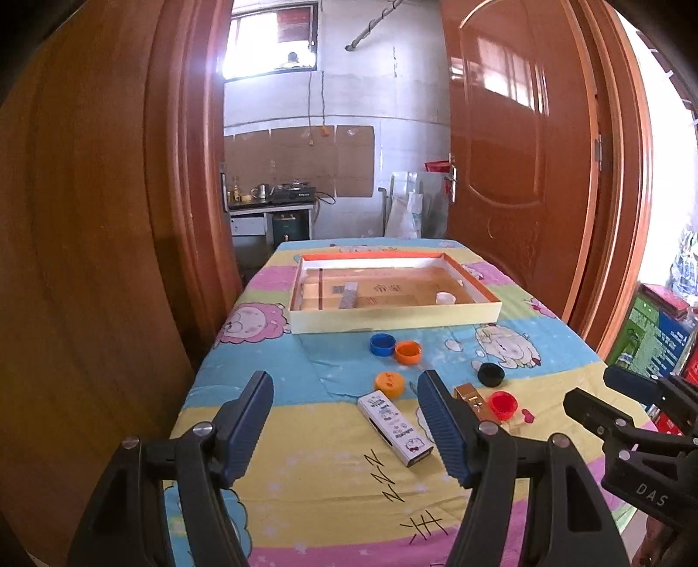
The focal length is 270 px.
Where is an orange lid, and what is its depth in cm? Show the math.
Position in the image: (391, 382)
Edges: (374, 384), (404, 384)
Span in pixels = 404 - 374 = 30 px
Physical span ≈ 2.8 cm
Depth = focal length × physical span / span in pixels = 270 × 2.8 / 30 = 25.2 cm
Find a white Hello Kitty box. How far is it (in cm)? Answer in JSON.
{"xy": [410, 445], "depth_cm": 17.9}
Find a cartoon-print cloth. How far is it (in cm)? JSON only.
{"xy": [326, 495], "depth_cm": 15.1}
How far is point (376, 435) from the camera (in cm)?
19.9
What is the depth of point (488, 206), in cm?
89.1
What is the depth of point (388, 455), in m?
0.18
